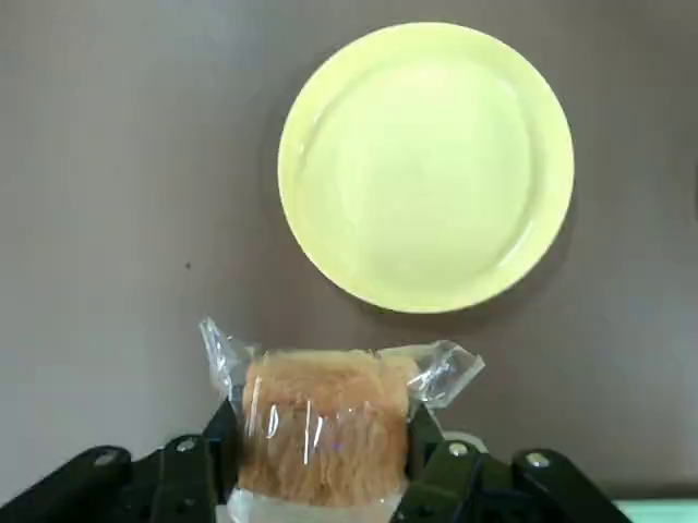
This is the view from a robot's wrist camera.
> If you stretched a string from pixel (446, 49) straight to the yellow plate near (425, 163), how long would it be?
75 millimetres.
> What distance is the yellow plate near (425, 163) from the camera at?
281 millimetres.
> Pixel (498, 53) is less than 400 millimetres from camera, true? Write 1 for yes and 0 for no.
1
> distance from camera to pixel (402, 356)?
169 millimetres.
> Looking at this photo, what's the depth of pixel (156, 133)?
303 millimetres.
